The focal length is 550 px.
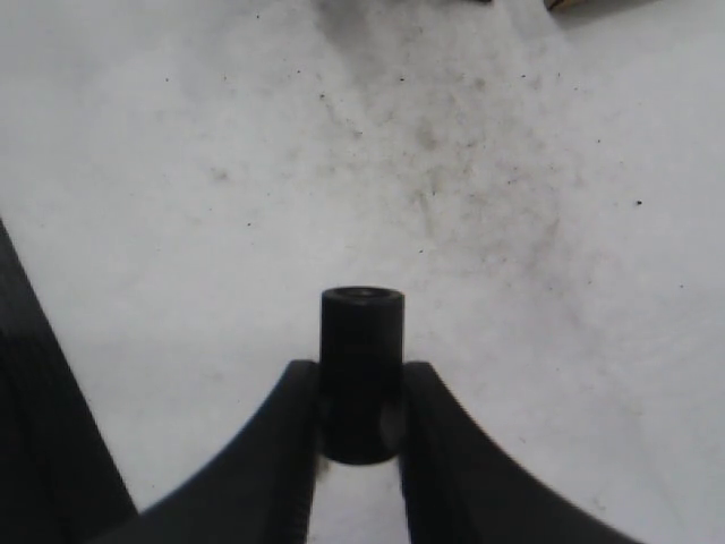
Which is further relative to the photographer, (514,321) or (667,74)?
(667,74)

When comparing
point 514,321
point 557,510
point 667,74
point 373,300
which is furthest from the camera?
point 667,74

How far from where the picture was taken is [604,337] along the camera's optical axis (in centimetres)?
37.1

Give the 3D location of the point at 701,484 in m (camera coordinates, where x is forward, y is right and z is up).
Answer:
(0.372, 0.225, -0.157)

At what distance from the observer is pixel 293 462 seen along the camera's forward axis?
0.265 ft

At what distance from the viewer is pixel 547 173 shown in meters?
0.375

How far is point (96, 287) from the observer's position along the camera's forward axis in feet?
1.057

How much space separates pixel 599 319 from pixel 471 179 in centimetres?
12.6

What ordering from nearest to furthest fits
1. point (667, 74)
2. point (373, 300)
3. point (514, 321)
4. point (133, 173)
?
point (373, 300) < point (133, 173) < point (514, 321) < point (667, 74)

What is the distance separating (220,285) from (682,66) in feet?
1.162

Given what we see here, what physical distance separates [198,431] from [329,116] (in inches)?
8.10

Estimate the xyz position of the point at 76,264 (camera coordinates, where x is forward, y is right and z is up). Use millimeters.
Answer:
(322, -164, -10)

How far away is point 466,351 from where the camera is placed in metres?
0.355

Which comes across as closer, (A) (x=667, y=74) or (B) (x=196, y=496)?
(B) (x=196, y=496)

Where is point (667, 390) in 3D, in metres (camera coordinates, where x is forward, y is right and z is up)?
(0.375, 0.203, -0.095)

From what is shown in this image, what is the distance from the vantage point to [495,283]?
36.2 cm

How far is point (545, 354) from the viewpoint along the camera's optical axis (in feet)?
1.191

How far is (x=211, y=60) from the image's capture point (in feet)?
1.132

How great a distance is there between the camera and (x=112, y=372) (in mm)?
320

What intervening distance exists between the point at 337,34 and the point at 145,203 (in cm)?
16.0

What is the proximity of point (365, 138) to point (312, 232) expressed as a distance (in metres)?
0.070

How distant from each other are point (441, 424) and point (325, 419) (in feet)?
0.099

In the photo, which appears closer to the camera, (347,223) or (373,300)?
(373,300)
